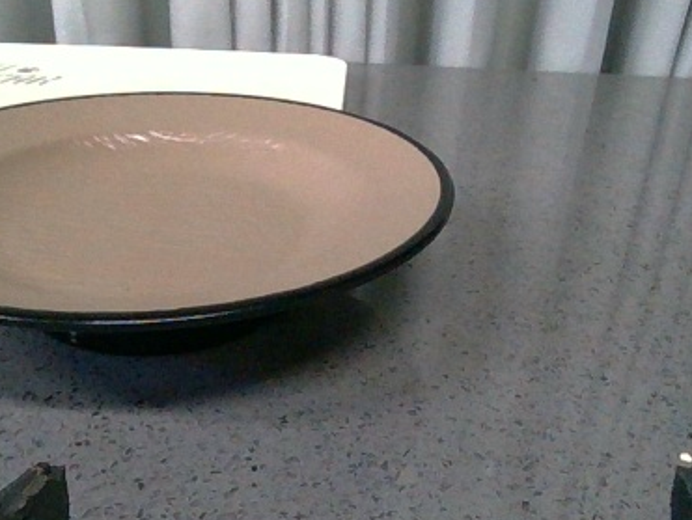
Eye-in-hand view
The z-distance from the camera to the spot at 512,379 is 10.1 in.
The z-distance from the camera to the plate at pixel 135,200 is 12.7 in.
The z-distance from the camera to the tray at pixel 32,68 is 25.7 in.
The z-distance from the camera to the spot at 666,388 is 10.1 in.
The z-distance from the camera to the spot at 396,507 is 7.7 in.
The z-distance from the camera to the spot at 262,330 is 10.8 in.
